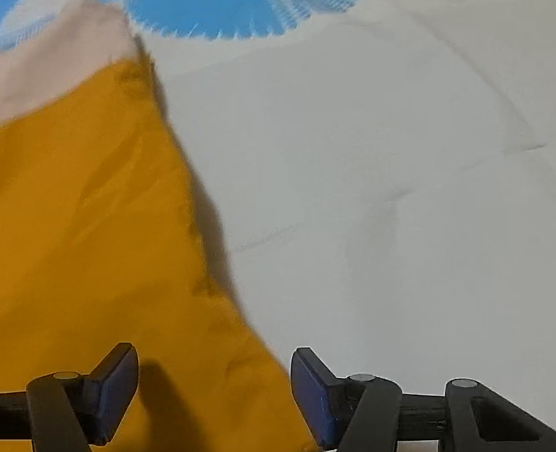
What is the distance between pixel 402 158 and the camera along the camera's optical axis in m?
0.282

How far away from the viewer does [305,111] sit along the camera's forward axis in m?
0.309

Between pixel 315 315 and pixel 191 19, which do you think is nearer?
pixel 315 315

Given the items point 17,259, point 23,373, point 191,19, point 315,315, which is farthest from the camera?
point 191,19

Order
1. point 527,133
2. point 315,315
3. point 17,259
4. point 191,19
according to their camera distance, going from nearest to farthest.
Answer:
point 17,259 → point 315,315 → point 527,133 → point 191,19

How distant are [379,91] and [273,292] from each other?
174 mm

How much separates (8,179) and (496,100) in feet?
1.077

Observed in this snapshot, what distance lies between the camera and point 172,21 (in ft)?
1.284

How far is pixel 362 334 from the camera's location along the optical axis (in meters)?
0.218

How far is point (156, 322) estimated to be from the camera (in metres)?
0.177

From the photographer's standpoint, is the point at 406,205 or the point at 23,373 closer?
the point at 23,373

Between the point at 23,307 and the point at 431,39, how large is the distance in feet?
1.179

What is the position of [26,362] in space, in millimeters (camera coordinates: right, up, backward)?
(-99, -54, -159)

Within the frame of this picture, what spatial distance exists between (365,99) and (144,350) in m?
0.228

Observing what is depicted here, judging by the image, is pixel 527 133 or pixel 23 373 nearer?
pixel 23 373

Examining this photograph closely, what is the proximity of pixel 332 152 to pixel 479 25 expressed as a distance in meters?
0.228

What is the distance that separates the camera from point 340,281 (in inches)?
9.28

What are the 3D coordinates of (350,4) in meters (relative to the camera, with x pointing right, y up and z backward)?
(0.072, 0.206, -0.395)

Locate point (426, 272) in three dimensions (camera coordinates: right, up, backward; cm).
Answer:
(7.9, -2.4, -23.6)

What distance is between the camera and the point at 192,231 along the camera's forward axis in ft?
0.659

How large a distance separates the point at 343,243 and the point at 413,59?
184 mm

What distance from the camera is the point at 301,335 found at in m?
0.220

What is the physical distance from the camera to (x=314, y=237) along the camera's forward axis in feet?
0.823
